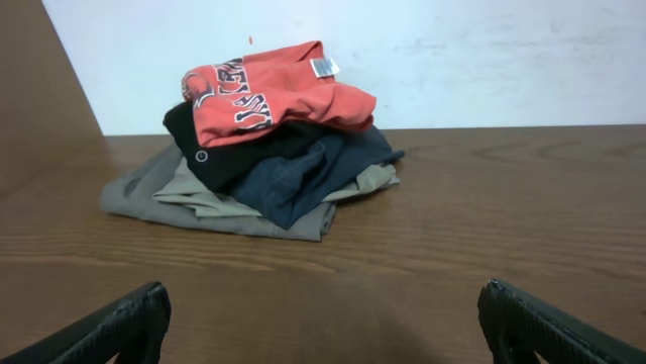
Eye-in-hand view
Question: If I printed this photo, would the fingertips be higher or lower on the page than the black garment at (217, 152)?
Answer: Lower.

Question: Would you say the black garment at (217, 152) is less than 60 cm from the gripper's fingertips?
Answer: Yes.

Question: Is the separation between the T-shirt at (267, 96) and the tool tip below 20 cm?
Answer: No.

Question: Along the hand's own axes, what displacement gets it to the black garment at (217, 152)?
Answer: Left 11.7 cm, then down 5.5 cm, then forward 26.3 cm.

